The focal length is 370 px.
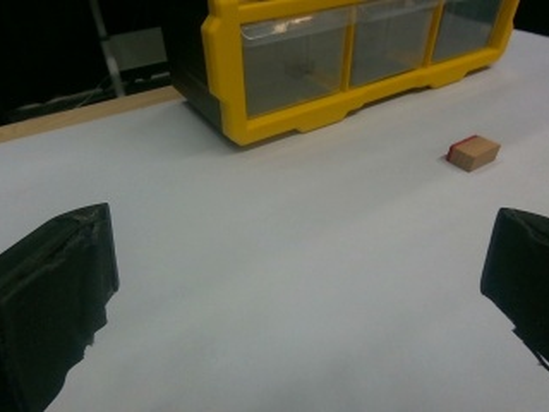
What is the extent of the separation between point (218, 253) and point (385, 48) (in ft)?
0.911

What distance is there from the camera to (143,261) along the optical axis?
24.6cm

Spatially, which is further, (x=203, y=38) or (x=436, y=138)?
(x=436, y=138)

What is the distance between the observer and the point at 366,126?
38.0 cm

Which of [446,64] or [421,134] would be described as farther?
[446,64]

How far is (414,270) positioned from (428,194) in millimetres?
82

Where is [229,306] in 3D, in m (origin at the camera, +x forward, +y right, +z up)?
(0.218, -0.027, -0.059)

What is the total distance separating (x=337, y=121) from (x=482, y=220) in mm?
173

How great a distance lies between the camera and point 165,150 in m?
0.354

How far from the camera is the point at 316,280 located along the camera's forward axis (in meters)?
0.231

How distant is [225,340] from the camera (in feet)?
0.659

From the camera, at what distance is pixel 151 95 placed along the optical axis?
1.643ft

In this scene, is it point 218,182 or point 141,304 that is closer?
point 141,304

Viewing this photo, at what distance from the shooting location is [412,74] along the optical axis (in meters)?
0.418

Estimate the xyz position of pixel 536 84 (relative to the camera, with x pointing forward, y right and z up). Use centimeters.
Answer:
(44.5, 30.8, 14.3)

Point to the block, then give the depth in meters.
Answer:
(474, 153), 0.308 meters

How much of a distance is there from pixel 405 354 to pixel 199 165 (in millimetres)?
224

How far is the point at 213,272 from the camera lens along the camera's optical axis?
23.8cm
